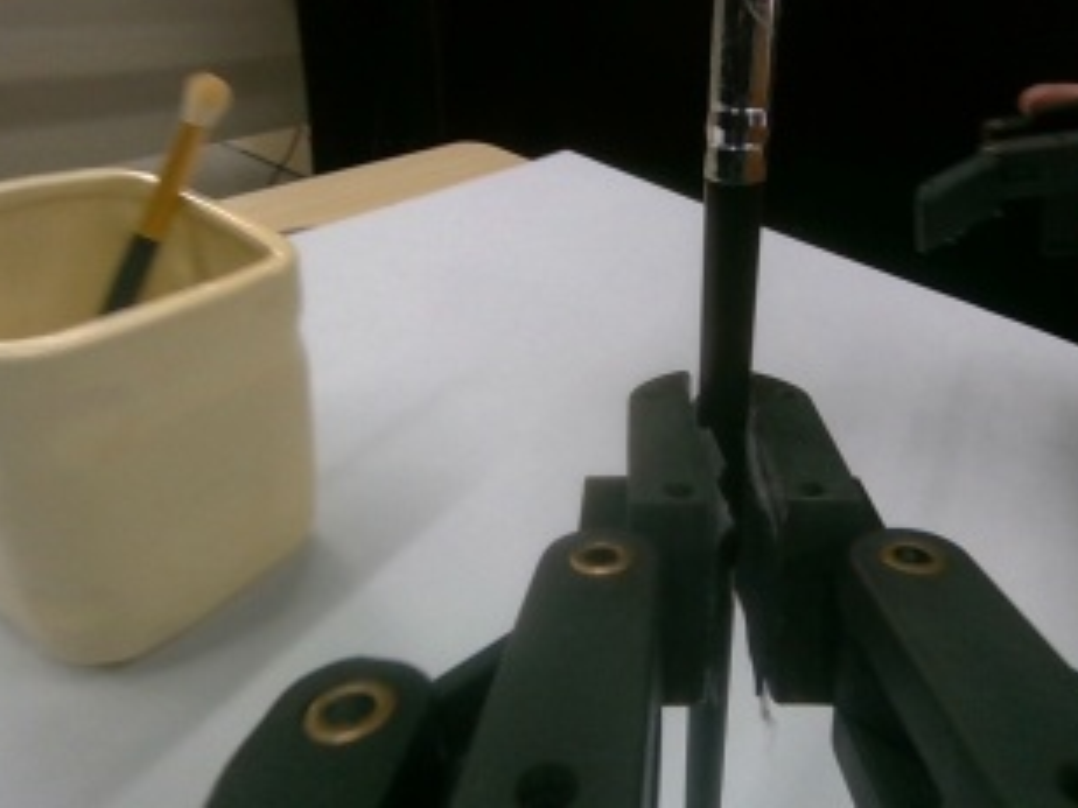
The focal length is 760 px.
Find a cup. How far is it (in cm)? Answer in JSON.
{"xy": [106, 473], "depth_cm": 17.4}
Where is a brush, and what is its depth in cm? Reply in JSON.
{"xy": [204, 89], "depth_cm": 20.7}
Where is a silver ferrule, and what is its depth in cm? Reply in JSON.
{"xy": [747, 120], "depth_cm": 7.9}
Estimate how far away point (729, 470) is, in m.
0.094
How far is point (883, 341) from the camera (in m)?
0.465
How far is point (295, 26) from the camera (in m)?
1.590
